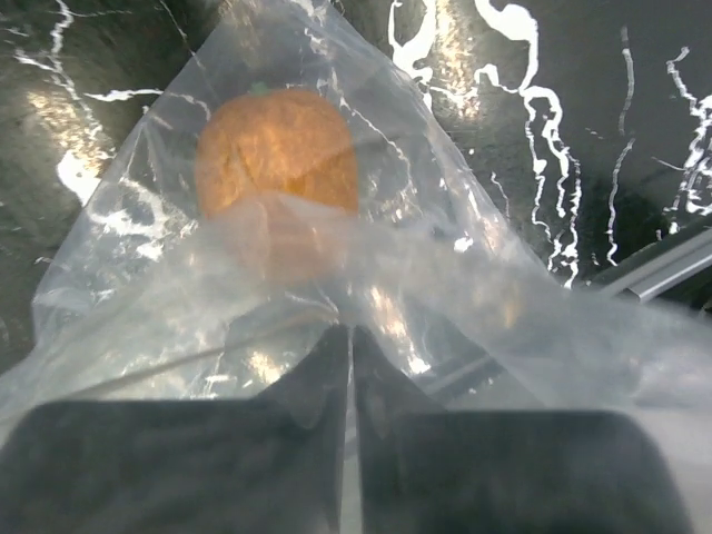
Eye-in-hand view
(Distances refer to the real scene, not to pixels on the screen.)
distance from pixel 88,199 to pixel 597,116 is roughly 23.3 centimeters
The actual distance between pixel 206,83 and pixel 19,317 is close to 12.2 centimeters.
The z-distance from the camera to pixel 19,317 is 17.5 centimeters.
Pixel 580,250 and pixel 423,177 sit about 12.9 centimeters from each other.
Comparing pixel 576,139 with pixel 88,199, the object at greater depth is pixel 576,139.
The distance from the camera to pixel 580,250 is 26.6 centimeters.
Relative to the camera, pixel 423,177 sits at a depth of 20.1 centimeters.
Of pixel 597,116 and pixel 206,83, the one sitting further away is pixel 597,116.
